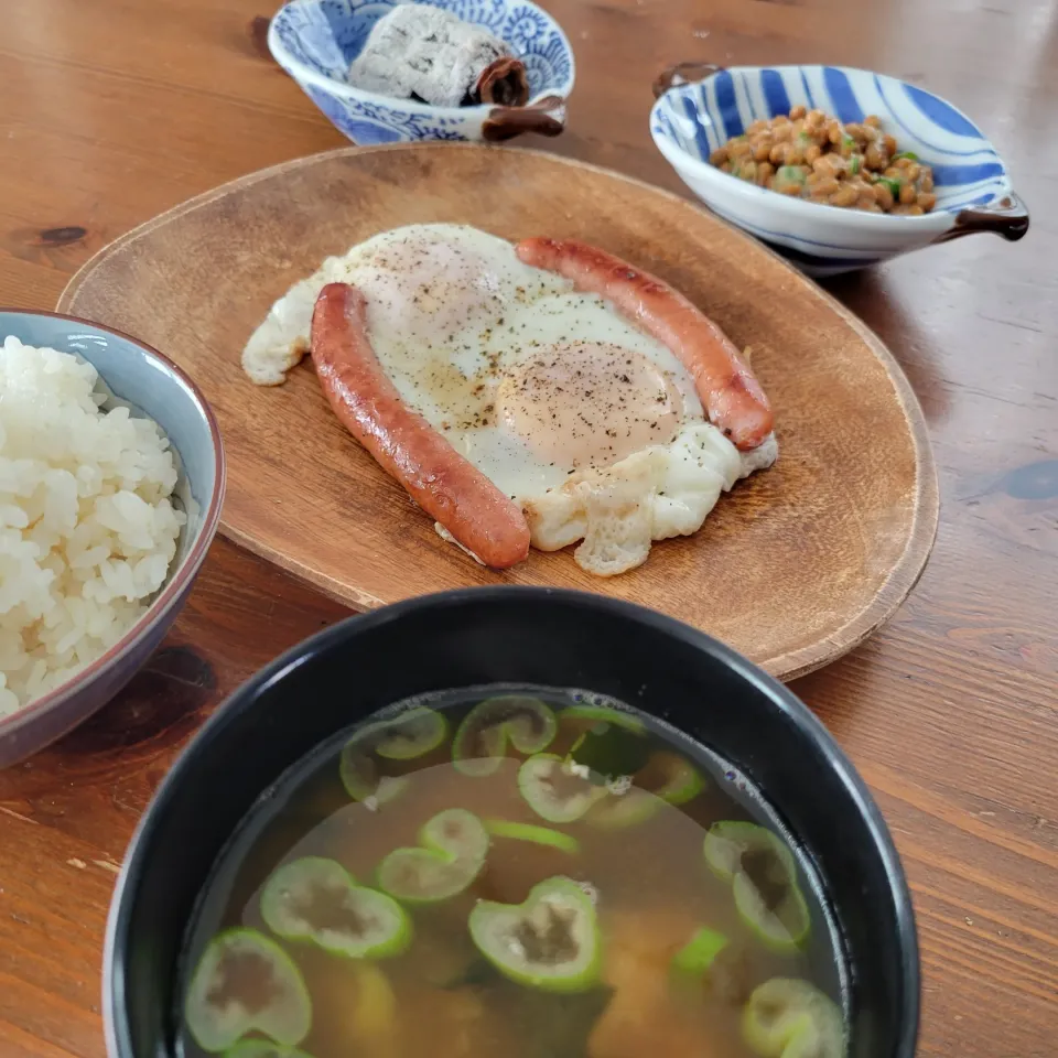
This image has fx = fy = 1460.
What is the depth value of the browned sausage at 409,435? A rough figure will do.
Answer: 39 centimeters
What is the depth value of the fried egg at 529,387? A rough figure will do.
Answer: 43 centimeters
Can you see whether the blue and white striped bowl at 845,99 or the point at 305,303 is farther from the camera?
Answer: the blue and white striped bowl at 845,99
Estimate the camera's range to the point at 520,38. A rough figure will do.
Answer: 54 centimeters
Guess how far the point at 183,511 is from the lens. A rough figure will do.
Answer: 35 centimeters
